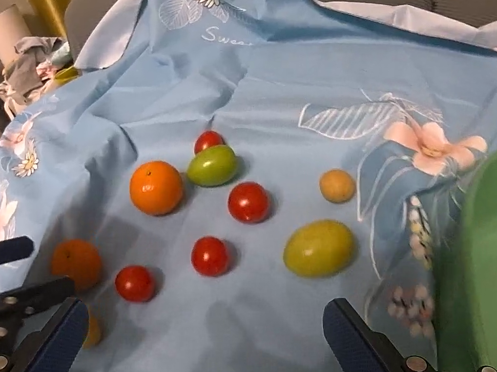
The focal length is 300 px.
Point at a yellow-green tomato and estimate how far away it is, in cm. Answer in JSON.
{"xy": [320, 247], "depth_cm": 16.9}
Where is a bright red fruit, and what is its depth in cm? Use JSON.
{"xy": [208, 254], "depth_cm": 19.6}
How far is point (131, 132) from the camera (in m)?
0.31
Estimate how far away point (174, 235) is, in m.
0.24
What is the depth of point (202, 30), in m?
0.46
